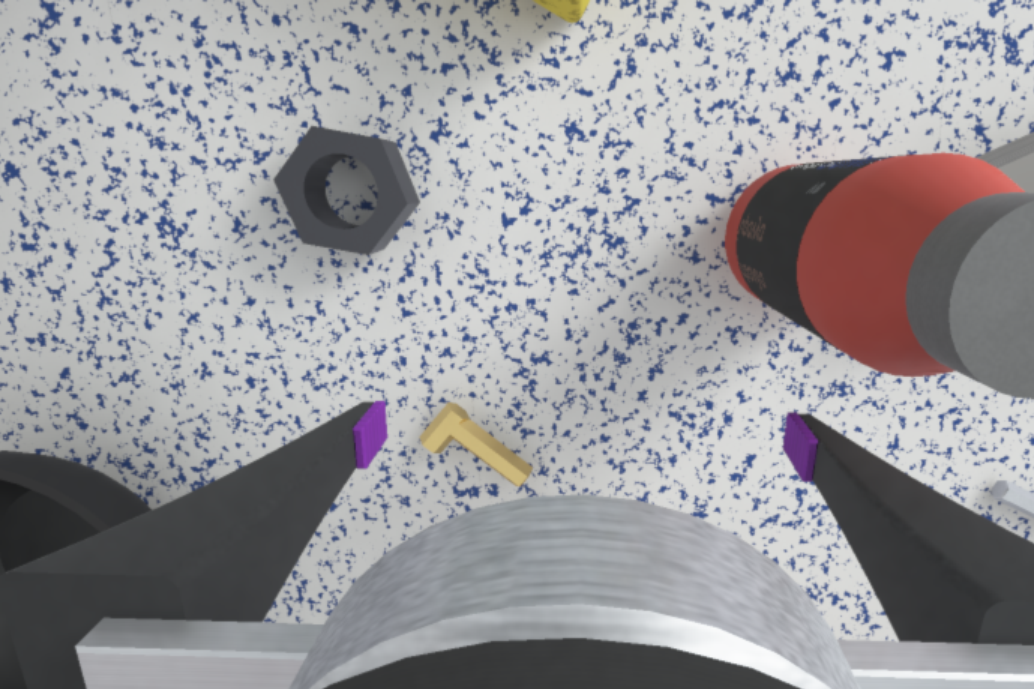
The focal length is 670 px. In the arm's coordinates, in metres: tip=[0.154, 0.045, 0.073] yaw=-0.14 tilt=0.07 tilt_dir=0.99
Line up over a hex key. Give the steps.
Hex key: at (473, 442)
Where the gripper would land: (581, 363)
Offset right in the picture: about -0.034 m
Offset up in the picture: about -0.024 m
Picture right, in the arm's axes = (cos(yaw), sin(yaw)) = (cos(-0.14), sin(-0.14)) = (0.990, -0.140)
Picture up, in the arm's axes = (-sin(yaw), cos(yaw)) = (0.140, 0.990)
Move = offset right * picture right + offset up * picture up = -0.034 * (0.990, -0.140) + (-0.024) * (0.140, 0.990) = (-0.037, -0.019) m
Target = tip + move = (0.154, 0.045) + (-0.037, -0.019) = (0.117, 0.026) m
Length of the move = sqrt((-0.037)^2 + (-0.019)^2) = 0.042 m
Lined up already (within 0.02 m)? 0.042 >= 0.02, so no
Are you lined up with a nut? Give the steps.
Nut: at (315, 206)
Where the gripper would land: (581, 363)
Offset right in the picture: about -0.078 m
Offset up in the picture: about 0.049 m
Picture right, in the arm's axes = (cos(yaw), sin(yaw)) = (cos(-0.14), sin(-0.14)) = (0.990, -0.140)
Picture up, in the arm's axes = (-sin(yaw), cos(yaw)) = (0.140, 0.990)
Move = offset right * picture right + offset up * picture up = -0.078 * (0.990, -0.140) + 0.049 * (0.140, 0.990) = (-0.070, 0.059) m
Target = tip + move = (0.154, 0.045) + (-0.070, 0.059) = (0.084, 0.104) m
Length of the move = sqrt((-0.070)^2 + 0.059^2) = 0.092 m
Lined up (within 0.02 m)? 0.092 >= 0.02, so no
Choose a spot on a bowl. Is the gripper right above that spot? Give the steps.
Bowl: at (2, 542)
Where the gripper would land: (581, 363)
Offset right in the picture: about -0.193 m
Offset up in the picture: about -0.066 m
Picture right, in the arm's axes = (cos(yaw), sin(yaw)) = (cos(-0.14), sin(-0.14)) = (0.990, -0.140)
Picture up, in the arm's axes = (-sin(yaw), cos(yaw)) = (0.140, 0.990)
Move = offset right * picture right + offset up * picture up = -0.193 * (0.990, -0.140) + (-0.066) * (0.140, 0.990) = (-0.200, -0.038) m
Target = tip + move = (0.154, 0.045) + (-0.200, -0.038) = (-0.046, 0.007) m
Length of the move = sqrt((-0.200)^2 + (-0.038)^2) = 0.204 m
Lined up (within 0.02 m)? 0.204 >= 0.02, so no
